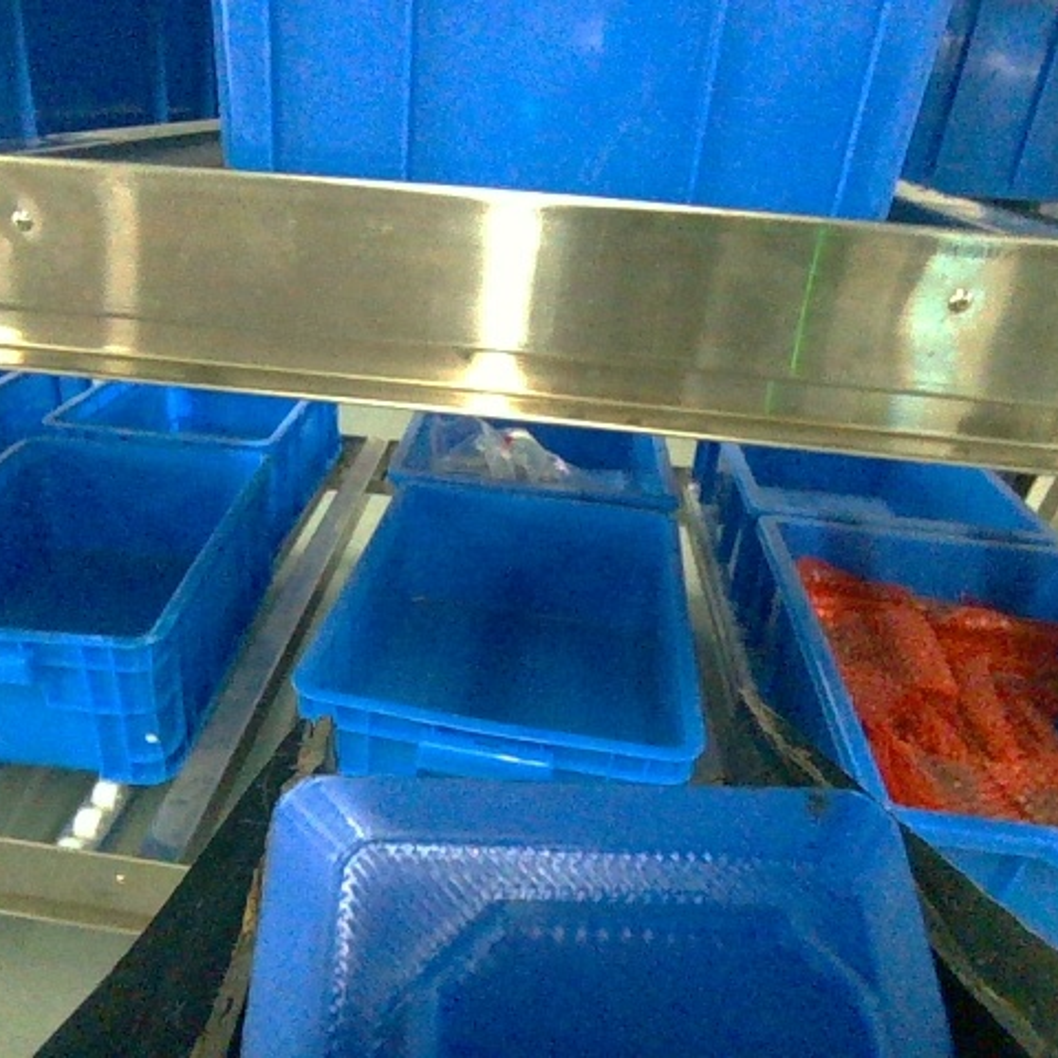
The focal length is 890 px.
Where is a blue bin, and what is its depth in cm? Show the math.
Pixel: (446, 915)
Endpoints: (261, 918), (920, 918)
Size in the image = 920 − 261 = 659 px
True size ≈ 4.6 cm
Distance = focal length × true size ÷ size in the image = 890 × 4.6 ÷ 659 = 6.2 cm
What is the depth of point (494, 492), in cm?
102.1
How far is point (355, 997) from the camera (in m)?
0.060
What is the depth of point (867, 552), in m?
1.000
